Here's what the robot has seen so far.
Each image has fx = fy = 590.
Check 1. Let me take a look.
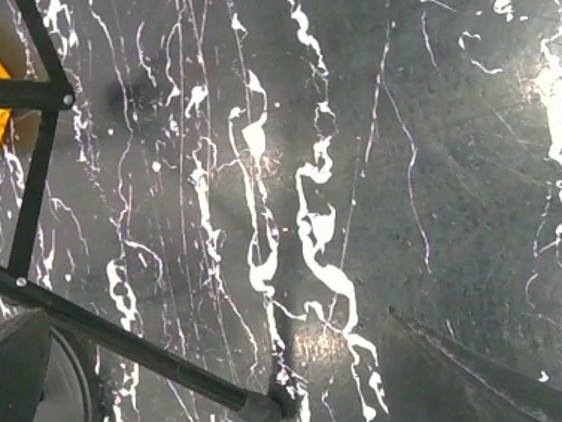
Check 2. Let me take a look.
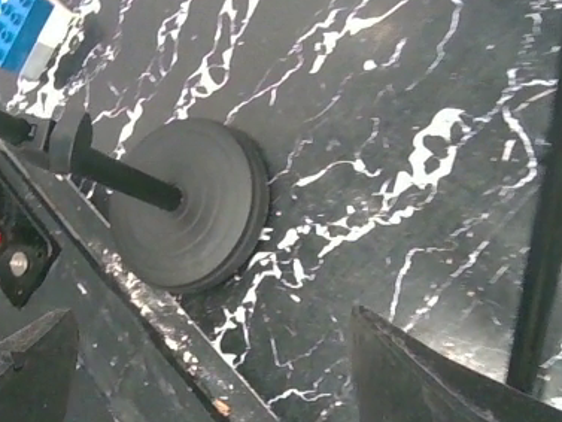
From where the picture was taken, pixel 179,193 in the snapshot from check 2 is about 38 cm away.
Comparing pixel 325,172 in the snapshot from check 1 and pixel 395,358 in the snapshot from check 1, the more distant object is pixel 325,172 in the snapshot from check 1.
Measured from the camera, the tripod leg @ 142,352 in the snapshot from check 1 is 29 cm away.
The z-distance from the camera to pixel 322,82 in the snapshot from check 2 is 36 cm.
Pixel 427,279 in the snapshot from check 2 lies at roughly 32 cm from the camera.
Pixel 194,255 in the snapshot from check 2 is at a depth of 37 cm.
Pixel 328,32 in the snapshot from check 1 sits 29 cm from the camera.
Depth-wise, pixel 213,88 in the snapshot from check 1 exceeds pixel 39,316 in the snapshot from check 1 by 20 cm.
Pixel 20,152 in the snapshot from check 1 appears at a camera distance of 46 cm.
